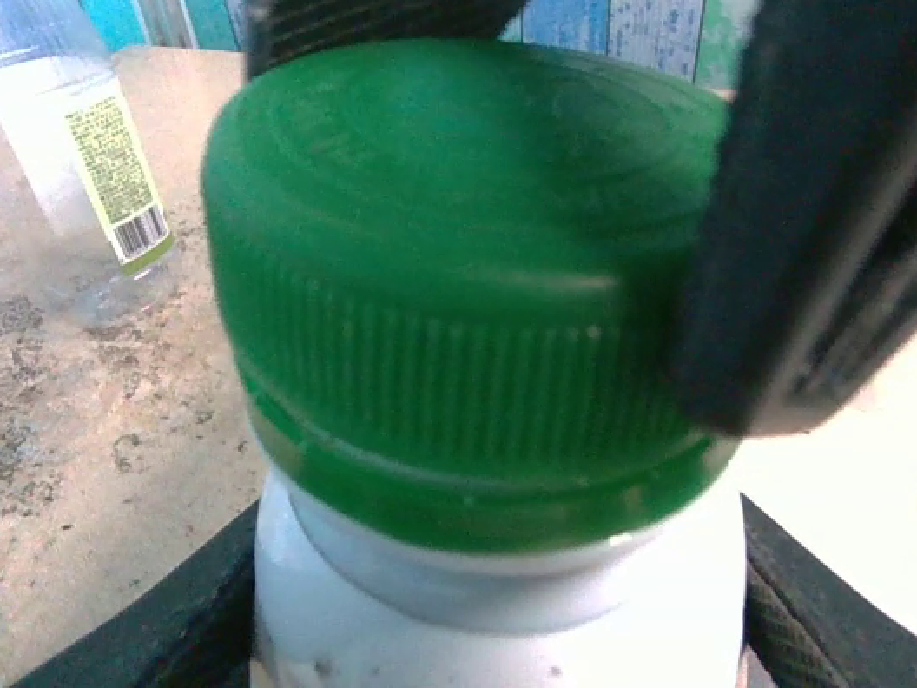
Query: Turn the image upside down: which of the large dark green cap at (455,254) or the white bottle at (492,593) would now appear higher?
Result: the white bottle
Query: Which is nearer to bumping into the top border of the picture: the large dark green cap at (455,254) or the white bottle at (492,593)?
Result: the large dark green cap
